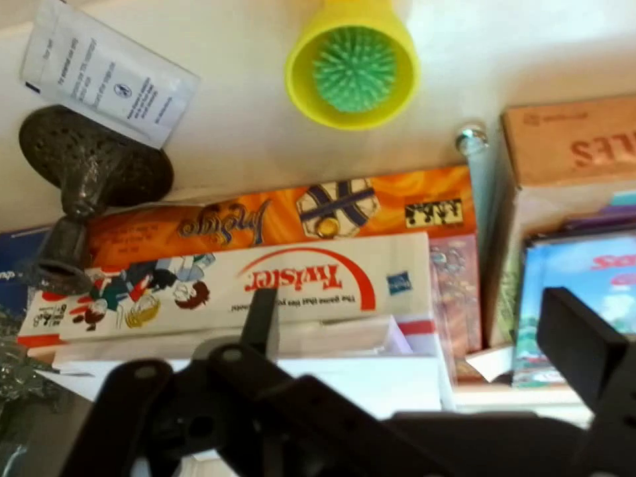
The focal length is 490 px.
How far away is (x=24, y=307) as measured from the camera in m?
0.382

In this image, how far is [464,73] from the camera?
0.794 ft

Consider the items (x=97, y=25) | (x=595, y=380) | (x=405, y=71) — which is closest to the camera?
(x=595, y=380)

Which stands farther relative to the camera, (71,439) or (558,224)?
(71,439)

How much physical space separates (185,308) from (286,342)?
0.070 meters

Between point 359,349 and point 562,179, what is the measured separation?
12.6 cm

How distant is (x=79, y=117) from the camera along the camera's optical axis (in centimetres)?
27.8

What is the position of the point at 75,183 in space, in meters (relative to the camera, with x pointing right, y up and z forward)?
(-0.142, 0.032, 0.285)

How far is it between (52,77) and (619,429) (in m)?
0.281

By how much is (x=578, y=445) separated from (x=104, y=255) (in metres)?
0.313

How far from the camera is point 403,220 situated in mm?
282

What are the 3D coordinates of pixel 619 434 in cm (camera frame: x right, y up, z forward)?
(5.0, -3.3, 8.1)

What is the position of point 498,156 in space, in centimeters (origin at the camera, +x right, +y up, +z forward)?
(10.2, 4.7, 27.5)

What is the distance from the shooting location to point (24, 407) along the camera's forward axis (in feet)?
1.812

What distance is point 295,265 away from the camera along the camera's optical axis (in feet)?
0.899

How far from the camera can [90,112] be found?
272 mm

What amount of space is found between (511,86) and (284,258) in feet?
0.493

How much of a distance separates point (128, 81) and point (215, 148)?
6.2 centimetres

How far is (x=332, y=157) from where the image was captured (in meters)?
0.298

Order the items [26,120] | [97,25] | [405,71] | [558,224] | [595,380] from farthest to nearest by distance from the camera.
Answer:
1. [26,120]
2. [558,224]
3. [97,25]
4. [405,71]
5. [595,380]

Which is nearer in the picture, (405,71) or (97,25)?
(405,71)

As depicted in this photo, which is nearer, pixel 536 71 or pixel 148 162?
pixel 536 71

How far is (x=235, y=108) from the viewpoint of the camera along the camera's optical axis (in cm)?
27.0
